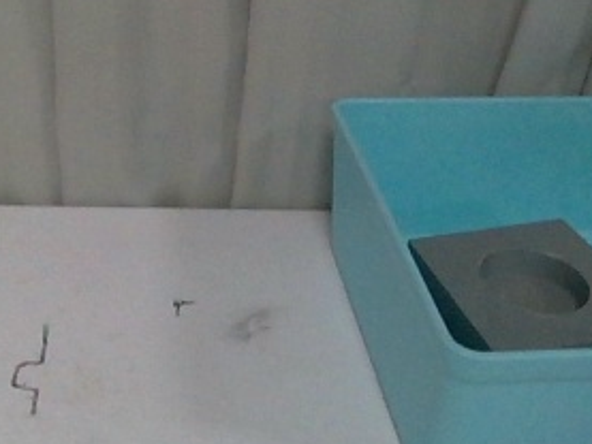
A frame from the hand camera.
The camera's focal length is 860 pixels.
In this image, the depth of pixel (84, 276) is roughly 53.7 cm.
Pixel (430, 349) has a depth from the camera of 38.0 cm.
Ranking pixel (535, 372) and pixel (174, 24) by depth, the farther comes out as pixel (174, 24).
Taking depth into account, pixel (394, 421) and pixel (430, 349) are 9.0 cm apart.
